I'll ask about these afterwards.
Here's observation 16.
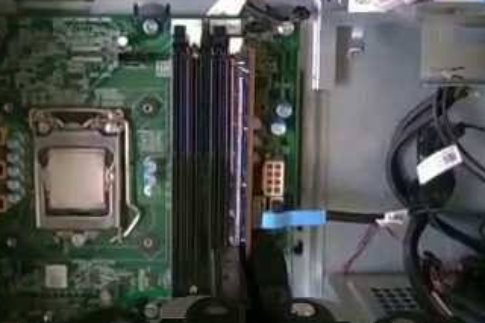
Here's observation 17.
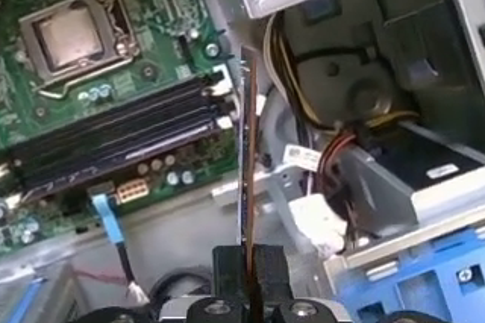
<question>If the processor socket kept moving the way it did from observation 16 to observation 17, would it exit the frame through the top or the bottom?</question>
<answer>the top</answer>
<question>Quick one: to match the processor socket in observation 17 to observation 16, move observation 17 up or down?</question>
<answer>down</answer>
